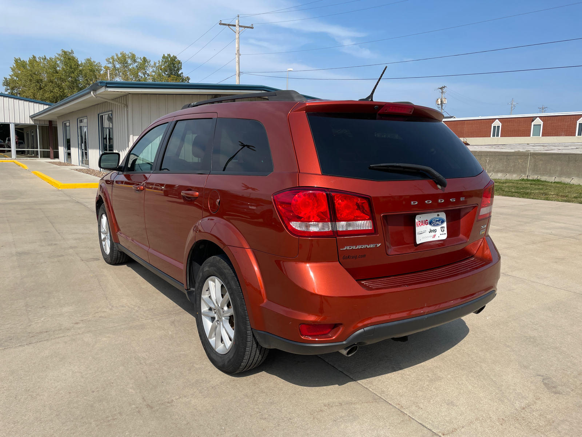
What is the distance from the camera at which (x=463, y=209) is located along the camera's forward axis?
279cm

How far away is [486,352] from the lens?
331cm

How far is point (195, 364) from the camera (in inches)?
119

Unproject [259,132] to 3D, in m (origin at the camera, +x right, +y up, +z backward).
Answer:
(-0.20, 0.54, -2.75)

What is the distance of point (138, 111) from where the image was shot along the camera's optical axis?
1612cm

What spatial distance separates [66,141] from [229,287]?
3295 centimetres

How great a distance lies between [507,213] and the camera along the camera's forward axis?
33.8ft

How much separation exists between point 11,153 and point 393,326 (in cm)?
4196

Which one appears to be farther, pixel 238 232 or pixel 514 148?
pixel 514 148

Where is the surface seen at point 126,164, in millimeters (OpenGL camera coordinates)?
(-1781, 579, -4691)

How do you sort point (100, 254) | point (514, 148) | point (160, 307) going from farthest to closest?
point (514, 148), point (100, 254), point (160, 307)

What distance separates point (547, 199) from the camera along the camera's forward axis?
13.6m

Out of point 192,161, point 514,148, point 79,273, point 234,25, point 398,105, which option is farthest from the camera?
point 234,25

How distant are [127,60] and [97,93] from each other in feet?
233

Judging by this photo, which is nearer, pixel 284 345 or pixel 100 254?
pixel 284 345

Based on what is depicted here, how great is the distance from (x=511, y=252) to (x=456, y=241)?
4251 mm

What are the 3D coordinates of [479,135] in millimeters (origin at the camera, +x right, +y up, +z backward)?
(22688, 9979, -52156)

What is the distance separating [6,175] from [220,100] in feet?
66.4

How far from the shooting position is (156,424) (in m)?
2.39

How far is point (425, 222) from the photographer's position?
8.43 ft

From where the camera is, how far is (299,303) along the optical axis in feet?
7.55

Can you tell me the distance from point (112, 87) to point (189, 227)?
1306 cm

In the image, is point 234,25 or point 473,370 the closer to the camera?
point 473,370
